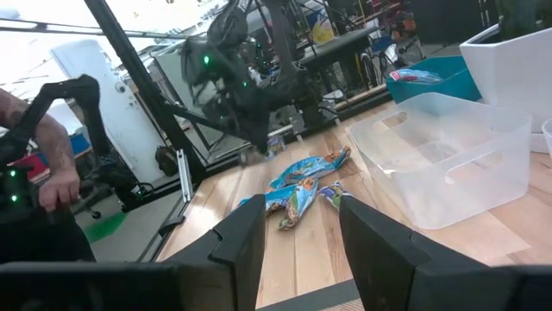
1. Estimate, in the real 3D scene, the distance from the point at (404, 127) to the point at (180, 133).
About 55.7 cm apart.
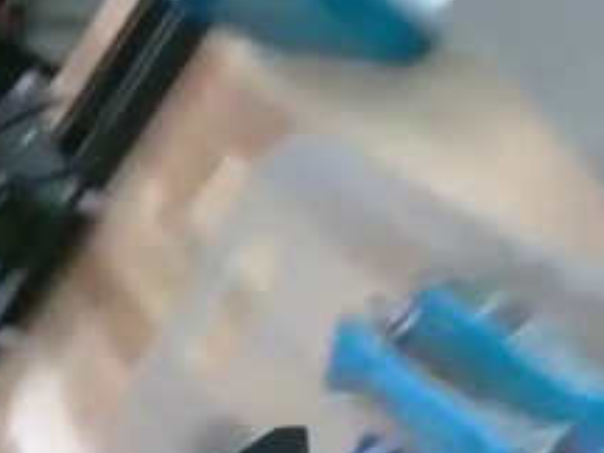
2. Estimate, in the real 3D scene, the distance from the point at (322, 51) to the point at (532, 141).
About 15.3 cm apart.
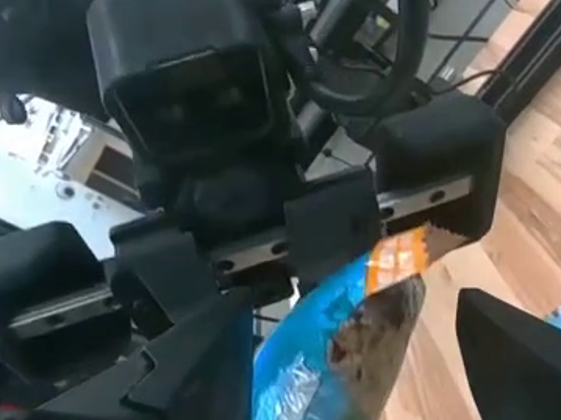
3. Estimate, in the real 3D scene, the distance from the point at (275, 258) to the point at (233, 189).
About 2.8 cm apart.
